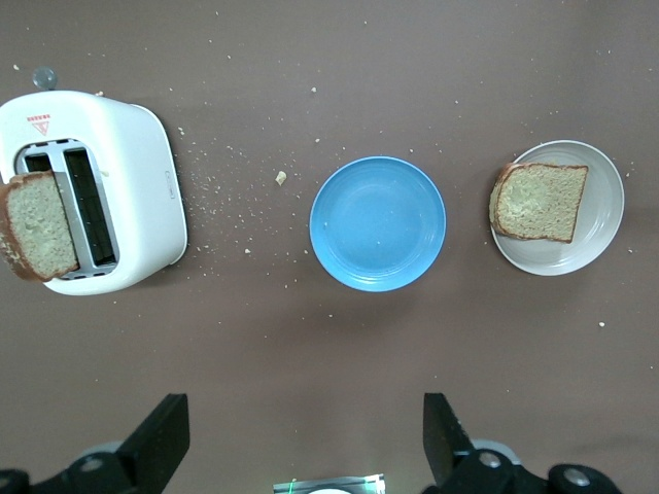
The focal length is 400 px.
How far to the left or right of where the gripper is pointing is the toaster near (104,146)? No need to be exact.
0.23m to the left to line up with the toaster near (104,146).
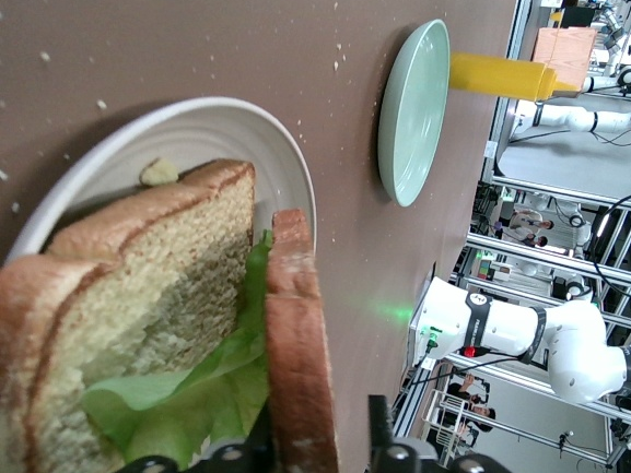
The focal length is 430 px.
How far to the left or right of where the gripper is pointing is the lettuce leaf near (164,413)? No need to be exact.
0.06m to the left to line up with the lettuce leaf near (164,413).
